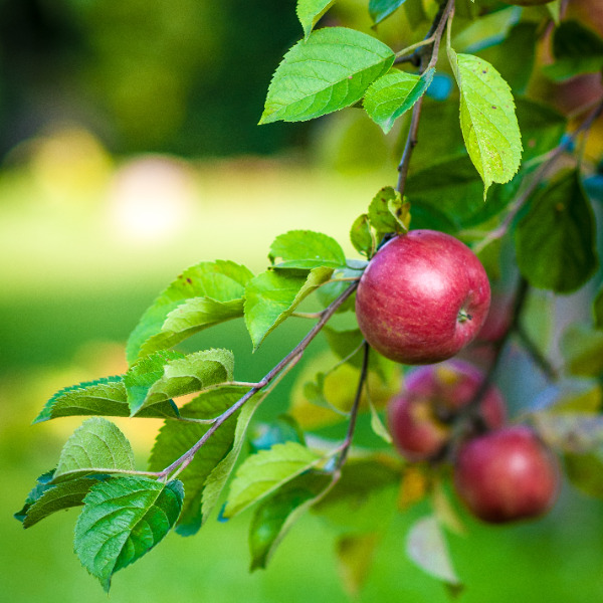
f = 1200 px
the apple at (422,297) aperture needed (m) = 0.07
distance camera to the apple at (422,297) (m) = 0.68
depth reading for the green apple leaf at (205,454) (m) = 0.66
